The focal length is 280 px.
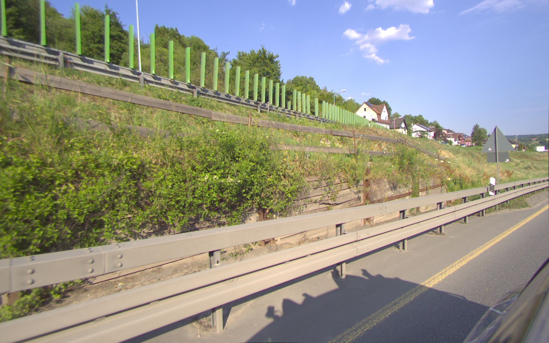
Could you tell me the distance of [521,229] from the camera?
6.93m

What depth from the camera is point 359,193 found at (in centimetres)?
751

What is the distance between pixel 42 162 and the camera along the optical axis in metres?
3.06

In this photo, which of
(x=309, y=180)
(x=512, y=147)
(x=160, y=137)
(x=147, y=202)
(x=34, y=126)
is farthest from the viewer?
(x=512, y=147)

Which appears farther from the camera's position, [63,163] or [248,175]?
[248,175]

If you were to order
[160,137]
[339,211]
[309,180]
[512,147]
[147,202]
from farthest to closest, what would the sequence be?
[512,147] > [339,211] > [309,180] > [160,137] > [147,202]

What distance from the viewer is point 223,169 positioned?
4378 millimetres

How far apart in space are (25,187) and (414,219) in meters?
9.34

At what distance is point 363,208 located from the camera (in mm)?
7680

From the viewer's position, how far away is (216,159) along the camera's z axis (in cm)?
452

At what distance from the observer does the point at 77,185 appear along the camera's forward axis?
333cm

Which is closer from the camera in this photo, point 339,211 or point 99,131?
point 99,131

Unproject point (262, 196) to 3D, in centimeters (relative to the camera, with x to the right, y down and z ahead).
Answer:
(-14, 48, 508)

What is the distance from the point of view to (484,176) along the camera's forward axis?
18542 millimetres

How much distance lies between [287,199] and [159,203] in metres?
2.49

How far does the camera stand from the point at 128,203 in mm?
3737

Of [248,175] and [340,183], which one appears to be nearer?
[248,175]

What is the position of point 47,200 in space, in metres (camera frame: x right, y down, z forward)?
(-2.30, 0.32, 2.92)

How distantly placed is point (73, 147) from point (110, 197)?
731 mm

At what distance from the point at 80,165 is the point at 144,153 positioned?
0.74m

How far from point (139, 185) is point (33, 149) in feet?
3.78

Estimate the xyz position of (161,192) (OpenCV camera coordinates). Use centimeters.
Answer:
(-142, 30, 368)

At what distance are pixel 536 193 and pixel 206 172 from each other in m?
19.7
